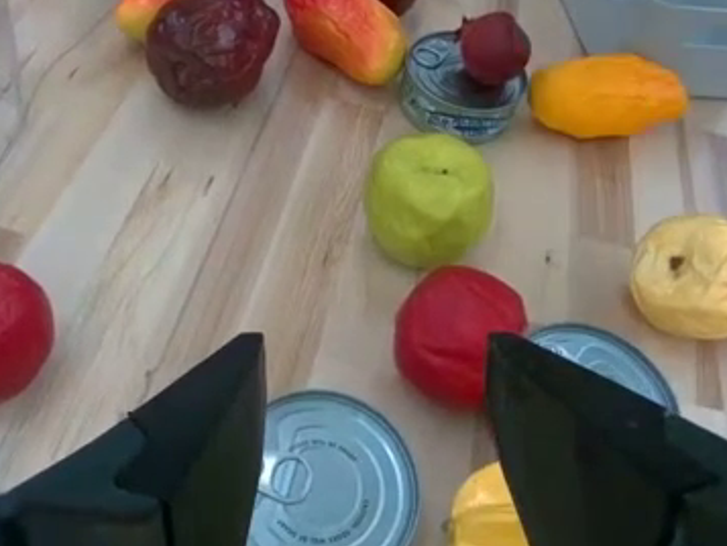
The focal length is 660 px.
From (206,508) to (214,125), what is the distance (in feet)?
1.349

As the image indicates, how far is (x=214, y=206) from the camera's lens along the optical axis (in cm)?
40.8

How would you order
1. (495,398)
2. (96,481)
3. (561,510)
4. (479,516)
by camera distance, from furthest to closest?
1. (479,516)
2. (495,398)
3. (561,510)
4. (96,481)

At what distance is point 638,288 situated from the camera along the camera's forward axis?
0.386 meters

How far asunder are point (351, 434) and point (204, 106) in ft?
0.874

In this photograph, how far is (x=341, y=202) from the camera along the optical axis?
42.6cm

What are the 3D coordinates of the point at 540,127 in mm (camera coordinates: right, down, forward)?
(132, -109, 498)

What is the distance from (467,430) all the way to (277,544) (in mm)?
118

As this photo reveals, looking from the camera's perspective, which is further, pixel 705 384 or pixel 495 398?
pixel 705 384

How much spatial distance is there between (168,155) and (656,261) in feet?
1.003

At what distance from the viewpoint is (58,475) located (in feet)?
0.198

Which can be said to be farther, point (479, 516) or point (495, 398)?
point (479, 516)

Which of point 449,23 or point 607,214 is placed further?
point 449,23

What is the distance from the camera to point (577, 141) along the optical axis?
495 millimetres

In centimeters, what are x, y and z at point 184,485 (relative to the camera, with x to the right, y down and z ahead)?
(-1.7, 2.0, 6.1)

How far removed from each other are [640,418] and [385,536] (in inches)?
8.99

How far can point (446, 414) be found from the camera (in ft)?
1.151

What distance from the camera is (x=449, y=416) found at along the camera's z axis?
1.149 ft

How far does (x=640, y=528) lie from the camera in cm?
6.9

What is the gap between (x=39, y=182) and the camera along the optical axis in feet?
1.308

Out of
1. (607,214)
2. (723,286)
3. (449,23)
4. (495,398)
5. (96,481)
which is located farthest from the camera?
(449,23)

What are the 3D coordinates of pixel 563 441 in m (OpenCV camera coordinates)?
(0.024, 0.020, 0.083)
